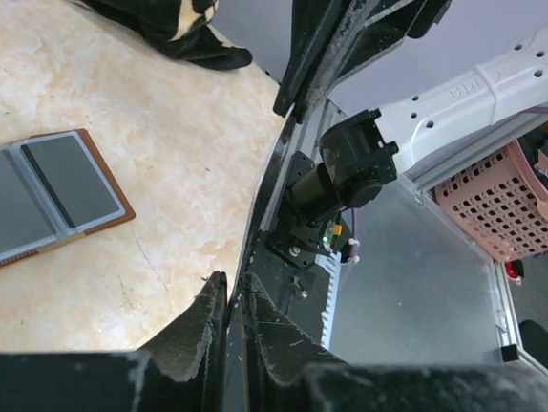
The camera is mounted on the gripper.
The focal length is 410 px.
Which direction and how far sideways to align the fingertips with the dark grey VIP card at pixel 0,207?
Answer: 7 inches left
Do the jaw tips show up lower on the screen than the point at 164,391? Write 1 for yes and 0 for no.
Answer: 0
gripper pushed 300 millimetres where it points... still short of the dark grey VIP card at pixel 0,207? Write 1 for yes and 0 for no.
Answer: 0
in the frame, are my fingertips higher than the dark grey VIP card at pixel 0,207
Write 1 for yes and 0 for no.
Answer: 0
